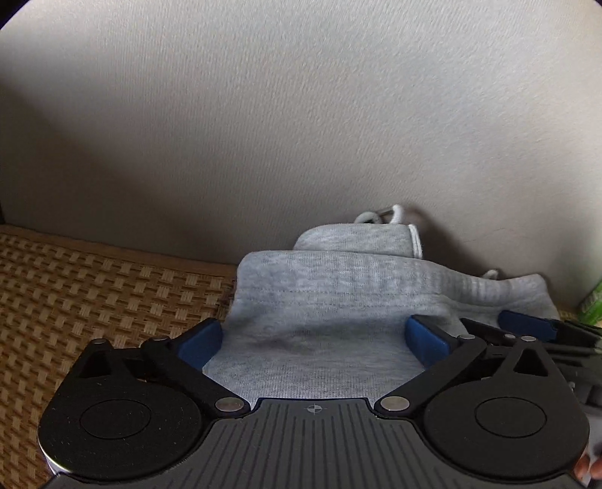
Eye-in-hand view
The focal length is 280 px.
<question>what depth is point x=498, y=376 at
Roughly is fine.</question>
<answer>0.06 meters.</answer>
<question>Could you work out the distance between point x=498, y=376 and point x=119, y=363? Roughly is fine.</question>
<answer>0.12 meters.</answer>
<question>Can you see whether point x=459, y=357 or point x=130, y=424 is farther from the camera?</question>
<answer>Point x=459, y=357.</answer>
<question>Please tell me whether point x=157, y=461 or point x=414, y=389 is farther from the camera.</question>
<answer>Point x=414, y=389.</answer>
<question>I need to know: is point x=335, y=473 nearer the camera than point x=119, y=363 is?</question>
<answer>Yes.</answer>
